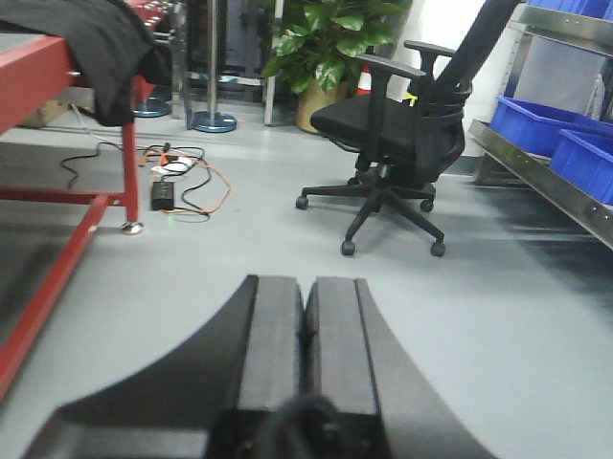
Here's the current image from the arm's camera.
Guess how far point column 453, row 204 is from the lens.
7.8 ft
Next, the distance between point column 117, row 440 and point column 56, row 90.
3.2 ft
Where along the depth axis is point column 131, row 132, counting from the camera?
5.2 ft
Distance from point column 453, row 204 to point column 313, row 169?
2.4 ft
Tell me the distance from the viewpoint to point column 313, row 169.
8.3 ft
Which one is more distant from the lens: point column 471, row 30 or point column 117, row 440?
point column 471, row 30
